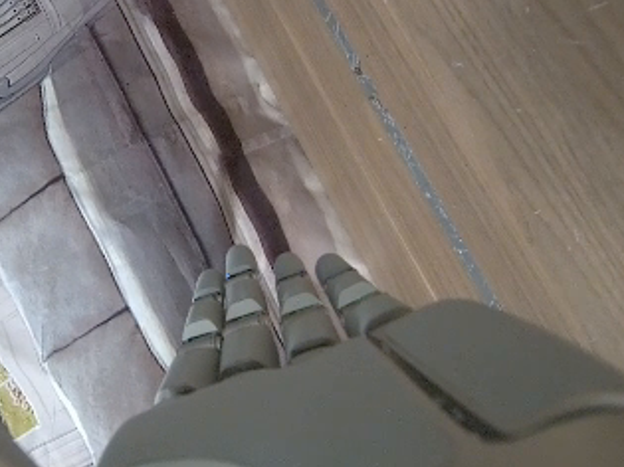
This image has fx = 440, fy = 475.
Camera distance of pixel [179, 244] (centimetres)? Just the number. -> 55.2
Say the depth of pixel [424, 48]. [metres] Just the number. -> 0.291
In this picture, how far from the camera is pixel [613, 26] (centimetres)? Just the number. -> 19.0
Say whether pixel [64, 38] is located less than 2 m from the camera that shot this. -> yes
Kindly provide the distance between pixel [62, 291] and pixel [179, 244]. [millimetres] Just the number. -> 169
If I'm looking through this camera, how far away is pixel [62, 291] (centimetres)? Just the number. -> 52.1
